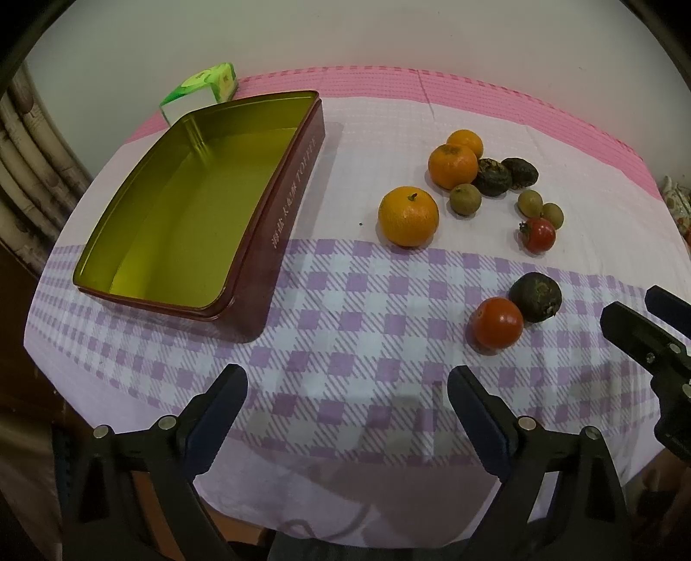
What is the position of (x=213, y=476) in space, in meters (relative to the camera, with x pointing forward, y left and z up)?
(0.119, 0.081, -0.112)

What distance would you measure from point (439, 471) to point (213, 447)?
4.59 inches

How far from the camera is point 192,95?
0.848ft

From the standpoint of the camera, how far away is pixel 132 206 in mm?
188

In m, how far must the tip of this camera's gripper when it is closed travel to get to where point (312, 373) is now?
0.027

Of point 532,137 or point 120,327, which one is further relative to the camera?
point 532,137

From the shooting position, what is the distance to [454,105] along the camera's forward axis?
0.280 meters

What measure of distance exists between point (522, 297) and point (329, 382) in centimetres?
13.1

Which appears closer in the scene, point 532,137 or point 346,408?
point 346,408

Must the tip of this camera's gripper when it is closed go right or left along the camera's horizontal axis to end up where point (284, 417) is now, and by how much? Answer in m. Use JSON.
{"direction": "left", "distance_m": 0.035}

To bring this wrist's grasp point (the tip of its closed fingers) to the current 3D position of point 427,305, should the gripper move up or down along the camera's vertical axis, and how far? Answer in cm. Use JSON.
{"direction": "up", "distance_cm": 2.7}

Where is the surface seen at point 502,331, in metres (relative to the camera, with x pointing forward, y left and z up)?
(0.128, -0.085, -0.021)

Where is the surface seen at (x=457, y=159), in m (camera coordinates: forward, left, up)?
(0.175, -0.085, 0.103)

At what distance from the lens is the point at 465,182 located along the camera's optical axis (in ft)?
0.602

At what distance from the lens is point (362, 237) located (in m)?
0.185

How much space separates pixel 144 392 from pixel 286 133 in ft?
0.928

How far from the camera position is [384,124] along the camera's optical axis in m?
0.254

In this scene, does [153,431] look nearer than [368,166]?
Yes

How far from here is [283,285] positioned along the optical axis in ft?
0.566

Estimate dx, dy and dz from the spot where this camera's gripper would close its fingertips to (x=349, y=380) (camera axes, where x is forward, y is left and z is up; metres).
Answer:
(0.012, -0.001, -0.015)

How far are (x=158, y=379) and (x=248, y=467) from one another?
89 millimetres

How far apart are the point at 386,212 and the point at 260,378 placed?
12.8cm

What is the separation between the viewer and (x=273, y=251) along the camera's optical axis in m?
0.162

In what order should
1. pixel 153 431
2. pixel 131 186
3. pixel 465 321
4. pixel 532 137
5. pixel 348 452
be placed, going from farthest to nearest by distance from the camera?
pixel 532 137 > pixel 131 186 > pixel 465 321 > pixel 348 452 > pixel 153 431

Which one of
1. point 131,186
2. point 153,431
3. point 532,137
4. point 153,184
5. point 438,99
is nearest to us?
point 153,431

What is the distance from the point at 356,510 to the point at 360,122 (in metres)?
0.345

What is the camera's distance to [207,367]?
149 mm
